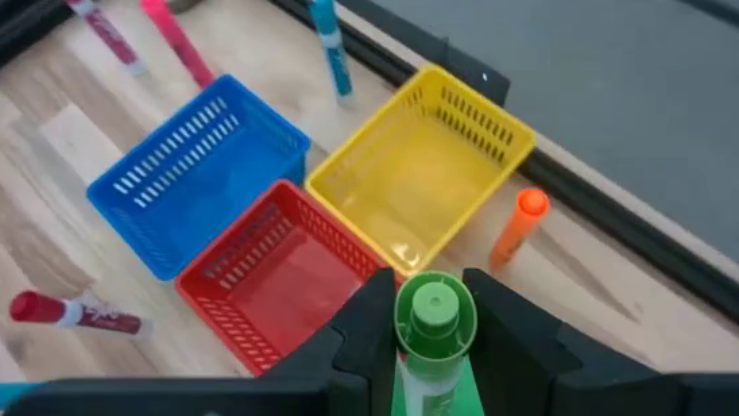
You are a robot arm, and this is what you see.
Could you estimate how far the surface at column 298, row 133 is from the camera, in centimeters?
About 35.4 cm from the camera.
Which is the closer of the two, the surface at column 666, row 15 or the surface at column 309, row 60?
Closer: the surface at column 309, row 60
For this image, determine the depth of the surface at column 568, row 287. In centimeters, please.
Estimated at 34.4 cm.
